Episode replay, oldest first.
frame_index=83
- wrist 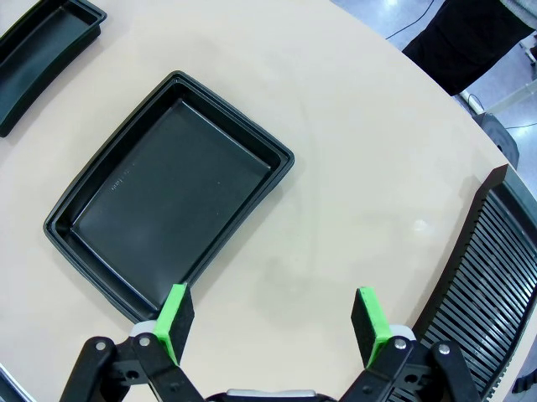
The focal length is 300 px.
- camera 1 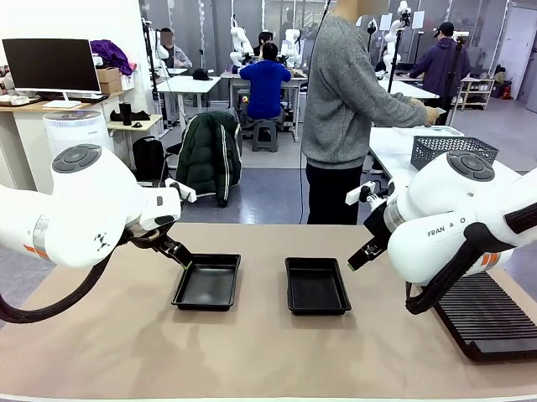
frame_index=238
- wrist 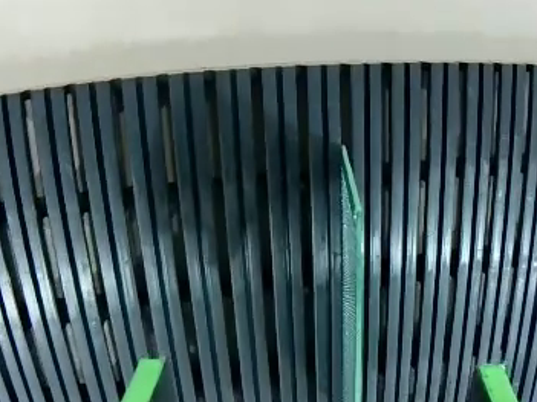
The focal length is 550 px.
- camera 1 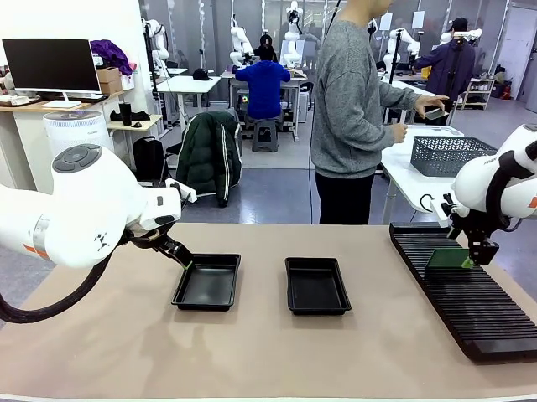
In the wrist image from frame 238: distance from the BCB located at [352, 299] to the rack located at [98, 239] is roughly 101 mm
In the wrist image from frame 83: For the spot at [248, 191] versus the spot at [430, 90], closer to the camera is the spot at [248, 191].
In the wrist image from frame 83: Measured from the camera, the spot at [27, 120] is 248 mm away.
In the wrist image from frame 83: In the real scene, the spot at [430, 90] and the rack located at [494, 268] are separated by 240 mm, point to point.
